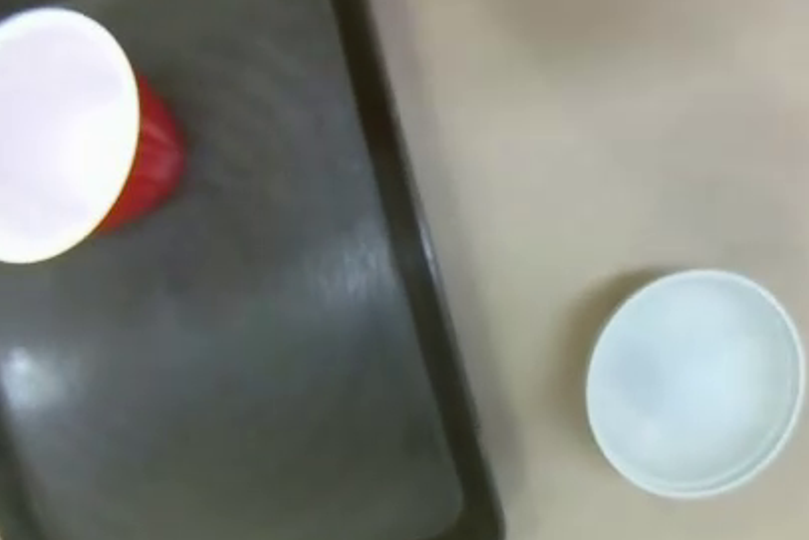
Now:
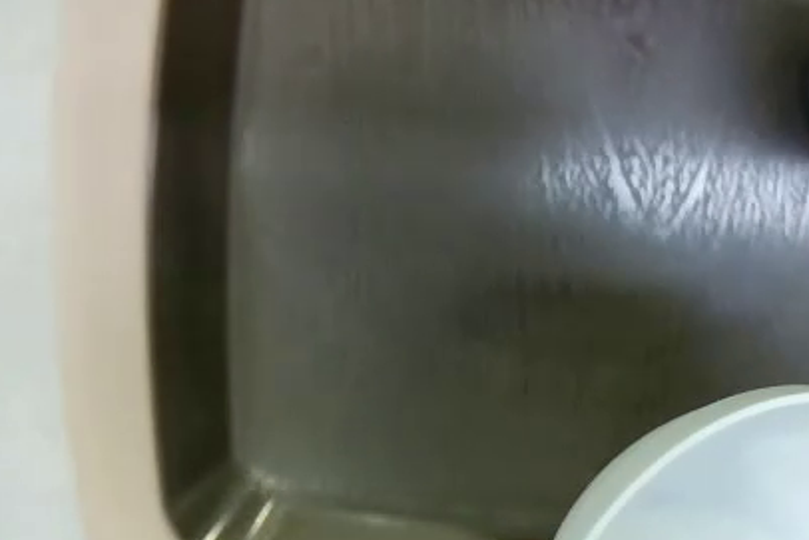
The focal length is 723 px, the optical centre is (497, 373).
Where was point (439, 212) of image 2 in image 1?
[106, 414]
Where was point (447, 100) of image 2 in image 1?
[86, 352]
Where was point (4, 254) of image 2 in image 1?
out of view
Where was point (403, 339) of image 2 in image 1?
[119, 489]
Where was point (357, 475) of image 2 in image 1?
out of view
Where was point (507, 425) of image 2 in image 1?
[191, 519]
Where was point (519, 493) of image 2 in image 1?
out of view
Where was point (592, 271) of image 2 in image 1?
[193, 417]
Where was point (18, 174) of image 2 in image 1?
out of view
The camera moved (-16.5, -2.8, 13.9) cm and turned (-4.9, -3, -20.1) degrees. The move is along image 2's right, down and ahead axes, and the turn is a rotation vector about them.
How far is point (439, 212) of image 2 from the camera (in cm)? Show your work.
In image 1: (106, 414)
Lens distortion: too large to triangulate
Depth ≈ 22.3 cm
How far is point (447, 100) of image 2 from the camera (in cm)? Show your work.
In image 1: (86, 352)
Lens distortion: too large to triangulate
Depth ≈ 21.3 cm
